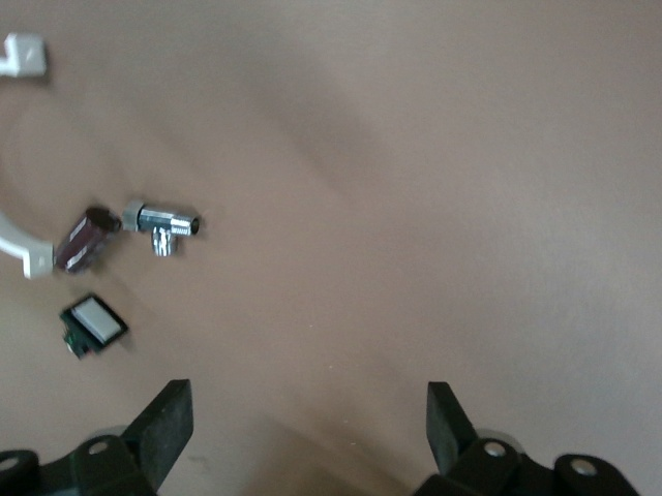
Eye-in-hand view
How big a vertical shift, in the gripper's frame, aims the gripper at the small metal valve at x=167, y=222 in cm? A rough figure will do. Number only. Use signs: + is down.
-7
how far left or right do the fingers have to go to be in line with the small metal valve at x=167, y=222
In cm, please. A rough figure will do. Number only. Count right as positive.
-12
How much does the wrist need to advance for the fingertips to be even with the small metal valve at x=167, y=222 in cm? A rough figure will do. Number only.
16
